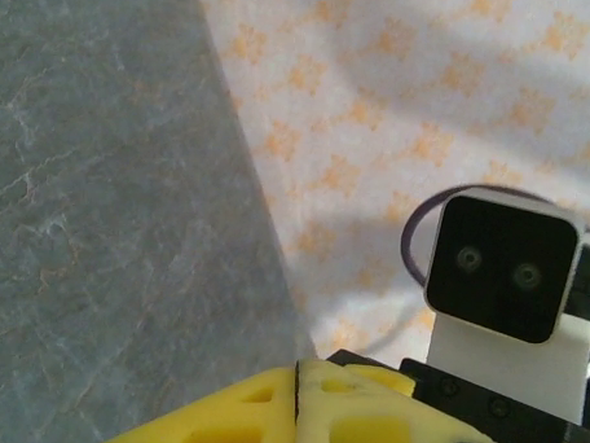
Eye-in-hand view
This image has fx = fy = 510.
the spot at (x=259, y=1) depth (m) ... 0.68
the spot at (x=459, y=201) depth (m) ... 0.17
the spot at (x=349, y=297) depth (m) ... 0.69
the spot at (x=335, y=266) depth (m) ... 0.69
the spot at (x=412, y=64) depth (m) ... 0.64
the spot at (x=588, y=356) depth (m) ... 0.16
